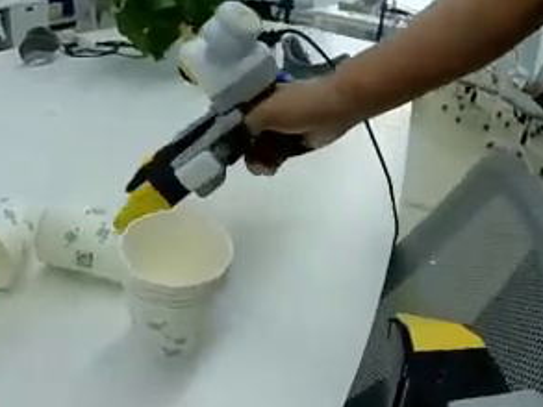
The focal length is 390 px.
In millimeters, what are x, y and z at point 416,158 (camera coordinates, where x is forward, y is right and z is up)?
(2687, 1055, 285)

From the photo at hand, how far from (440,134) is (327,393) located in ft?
11.020

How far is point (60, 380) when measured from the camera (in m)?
0.237

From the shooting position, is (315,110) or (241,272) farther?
(241,272)

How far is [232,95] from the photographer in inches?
11.53

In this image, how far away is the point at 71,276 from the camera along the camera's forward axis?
323mm

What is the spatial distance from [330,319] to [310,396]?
0.085 metres

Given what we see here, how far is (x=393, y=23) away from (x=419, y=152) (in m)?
1.246

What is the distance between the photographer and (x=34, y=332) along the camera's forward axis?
0.262 metres

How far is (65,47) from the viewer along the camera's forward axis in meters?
1.007

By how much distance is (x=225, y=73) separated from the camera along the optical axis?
28.8 cm

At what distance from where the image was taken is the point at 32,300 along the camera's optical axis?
0.943 feet

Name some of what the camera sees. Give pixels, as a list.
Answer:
- upright cup (173,276)

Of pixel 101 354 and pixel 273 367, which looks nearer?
pixel 101 354

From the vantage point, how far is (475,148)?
306.3 cm

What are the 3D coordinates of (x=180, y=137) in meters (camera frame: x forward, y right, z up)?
(0.366, -0.087, 0.063)

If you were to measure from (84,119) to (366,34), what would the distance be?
3209 mm

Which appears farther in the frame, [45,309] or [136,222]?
[45,309]
